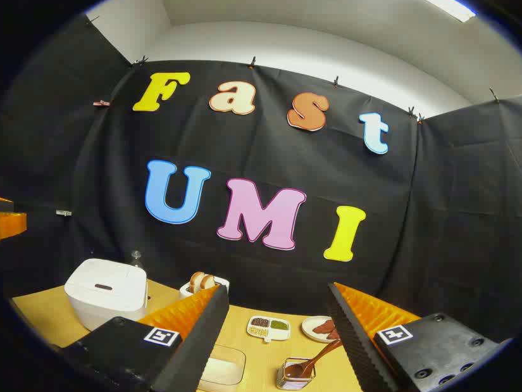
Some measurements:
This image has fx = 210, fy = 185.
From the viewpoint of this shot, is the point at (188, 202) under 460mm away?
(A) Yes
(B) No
(B)
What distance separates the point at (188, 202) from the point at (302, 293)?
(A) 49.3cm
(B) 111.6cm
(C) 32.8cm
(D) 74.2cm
(D)
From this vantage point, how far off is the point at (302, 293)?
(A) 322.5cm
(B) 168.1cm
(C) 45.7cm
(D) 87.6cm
(D)
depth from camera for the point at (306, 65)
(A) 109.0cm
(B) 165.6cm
(A)
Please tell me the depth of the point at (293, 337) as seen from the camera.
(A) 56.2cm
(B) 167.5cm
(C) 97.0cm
(A)
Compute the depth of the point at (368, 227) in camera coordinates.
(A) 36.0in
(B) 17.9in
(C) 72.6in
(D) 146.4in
(A)
